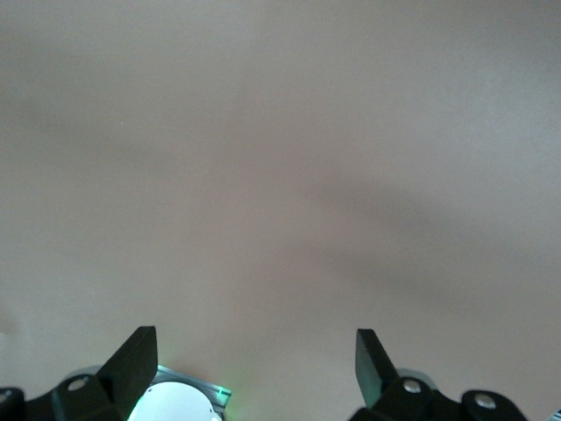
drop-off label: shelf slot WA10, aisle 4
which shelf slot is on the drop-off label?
the shelf slot is WA10.

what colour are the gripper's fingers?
they're black.

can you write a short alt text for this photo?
two dark gripper fingers at the bottom edge in front of a plain, softly shadowed surface.

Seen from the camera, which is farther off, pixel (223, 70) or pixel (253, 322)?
Pixel (253, 322) is further away.

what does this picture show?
it's a wrist camera view of a mostly empty greyish-beige surface, with parts of a black gripper and a rounded white object with a greenish glow along the bottom.

